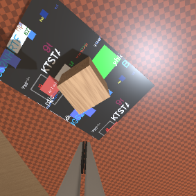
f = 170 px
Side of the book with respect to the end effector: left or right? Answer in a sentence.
The answer is left.
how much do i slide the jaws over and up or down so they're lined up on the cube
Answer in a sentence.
Move 0.007 m to the left and 0.019 m up.
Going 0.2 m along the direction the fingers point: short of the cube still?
Nope
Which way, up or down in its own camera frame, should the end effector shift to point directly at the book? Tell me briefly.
Up from the camera's view.
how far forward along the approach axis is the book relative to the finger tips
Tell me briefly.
The book: 0.169 m.
